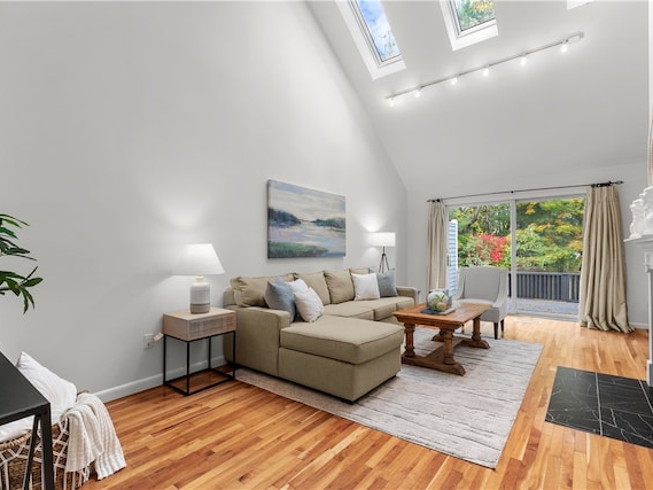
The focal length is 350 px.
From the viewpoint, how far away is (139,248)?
9.37 ft

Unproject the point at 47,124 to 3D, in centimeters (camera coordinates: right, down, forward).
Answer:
(-184, -80, 240)

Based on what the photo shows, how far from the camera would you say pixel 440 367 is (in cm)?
315

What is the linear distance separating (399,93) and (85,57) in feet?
12.6

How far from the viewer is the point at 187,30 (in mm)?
3166

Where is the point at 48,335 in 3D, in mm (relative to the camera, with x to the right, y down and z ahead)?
(-1835, 602, 2406)

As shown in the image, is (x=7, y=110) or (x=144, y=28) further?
(x=144, y=28)

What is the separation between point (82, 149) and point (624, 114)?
573 cm

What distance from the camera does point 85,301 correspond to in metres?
2.57

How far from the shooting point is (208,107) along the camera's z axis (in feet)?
11.0

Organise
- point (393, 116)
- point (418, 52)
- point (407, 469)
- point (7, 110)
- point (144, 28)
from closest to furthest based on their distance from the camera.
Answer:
point (407, 469) → point (7, 110) → point (144, 28) → point (418, 52) → point (393, 116)

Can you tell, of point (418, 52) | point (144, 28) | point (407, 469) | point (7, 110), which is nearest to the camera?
point (407, 469)

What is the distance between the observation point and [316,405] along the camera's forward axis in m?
2.51

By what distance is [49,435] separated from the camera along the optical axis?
3.00 feet

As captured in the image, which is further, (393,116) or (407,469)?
(393,116)

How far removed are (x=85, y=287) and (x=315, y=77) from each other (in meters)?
3.58

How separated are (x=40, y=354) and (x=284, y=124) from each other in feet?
10.1

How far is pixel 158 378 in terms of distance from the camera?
2.96 metres

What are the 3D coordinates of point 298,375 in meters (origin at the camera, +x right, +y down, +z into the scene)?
(-0.21, 1.03, 2.77)

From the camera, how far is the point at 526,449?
1.92 metres

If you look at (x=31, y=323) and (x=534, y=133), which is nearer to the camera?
(x=31, y=323)

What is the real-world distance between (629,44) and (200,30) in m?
4.38

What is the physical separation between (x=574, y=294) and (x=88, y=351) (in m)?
6.12
